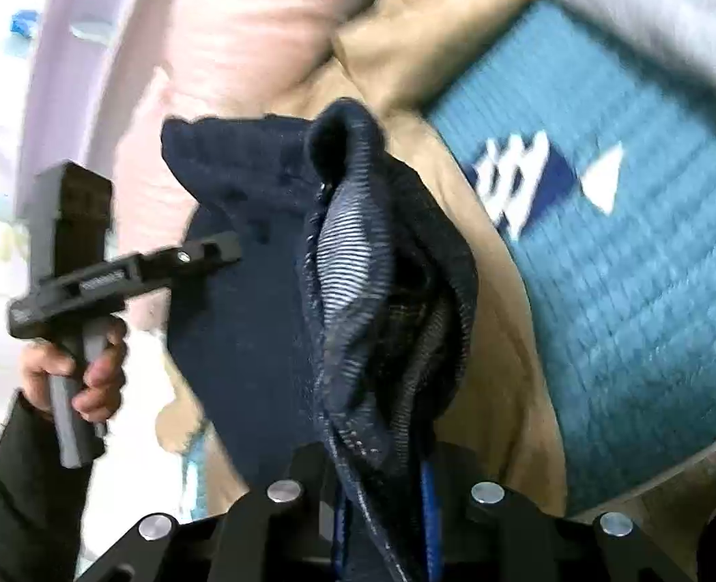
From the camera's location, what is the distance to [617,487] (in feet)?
0.491

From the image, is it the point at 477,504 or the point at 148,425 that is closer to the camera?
the point at 477,504

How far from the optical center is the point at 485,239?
9.16 inches

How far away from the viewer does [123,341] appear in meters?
0.279

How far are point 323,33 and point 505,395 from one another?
0.485 meters

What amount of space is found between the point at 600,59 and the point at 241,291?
10.23 inches

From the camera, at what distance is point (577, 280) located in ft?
0.620

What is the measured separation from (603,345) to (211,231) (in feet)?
0.797

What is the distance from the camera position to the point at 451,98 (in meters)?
0.297

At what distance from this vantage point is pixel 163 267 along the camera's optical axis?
235 millimetres

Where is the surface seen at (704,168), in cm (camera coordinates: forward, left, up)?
(13.5, -15.5, 5.8)

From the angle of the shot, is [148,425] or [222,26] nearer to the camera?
[222,26]

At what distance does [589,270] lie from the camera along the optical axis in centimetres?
18.4

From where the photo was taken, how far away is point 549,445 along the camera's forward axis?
0.562 ft

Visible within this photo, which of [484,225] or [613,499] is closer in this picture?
[613,499]

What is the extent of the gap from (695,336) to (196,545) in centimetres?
18.8

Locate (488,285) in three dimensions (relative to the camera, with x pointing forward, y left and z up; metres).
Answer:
(0.217, -0.070, 0.003)

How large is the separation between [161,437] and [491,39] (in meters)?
0.834

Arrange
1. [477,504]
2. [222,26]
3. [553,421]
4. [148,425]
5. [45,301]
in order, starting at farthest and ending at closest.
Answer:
[148,425] → [222,26] → [45,301] → [553,421] → [477,504]

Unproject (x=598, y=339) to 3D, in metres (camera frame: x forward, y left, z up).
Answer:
(0.173, -0.113, -0.022)

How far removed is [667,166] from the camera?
0.502 feet

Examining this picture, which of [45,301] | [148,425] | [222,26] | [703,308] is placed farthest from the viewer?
[148,425]

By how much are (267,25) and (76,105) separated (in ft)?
3.062
